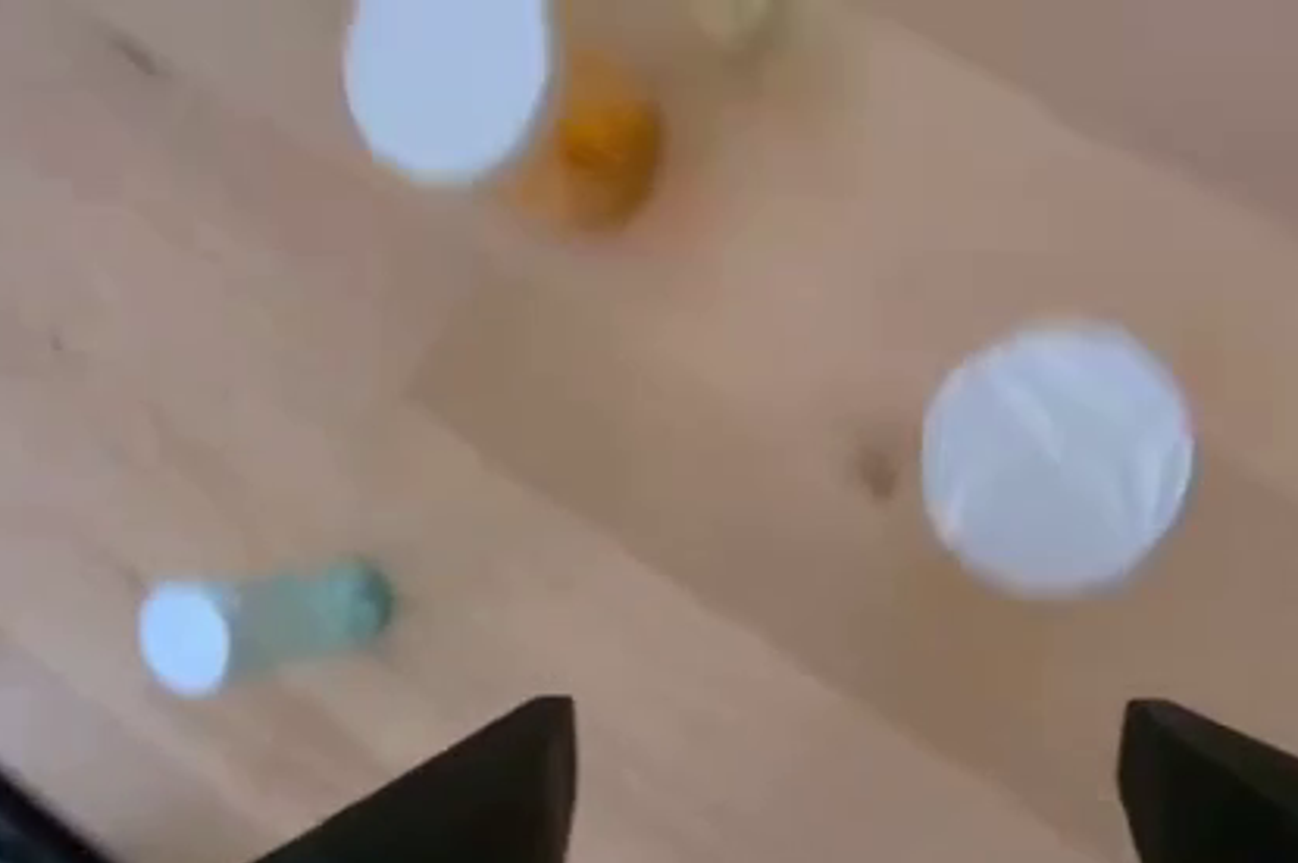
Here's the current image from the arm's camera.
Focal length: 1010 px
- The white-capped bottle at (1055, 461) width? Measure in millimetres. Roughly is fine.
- About 44 mm across.
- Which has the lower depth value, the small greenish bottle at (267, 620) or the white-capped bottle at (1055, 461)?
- Pretty sure it's the white-capped bottle.
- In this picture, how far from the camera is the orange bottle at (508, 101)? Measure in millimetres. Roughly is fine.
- The orange bottle at (508, 101) sits about 189 mm away.
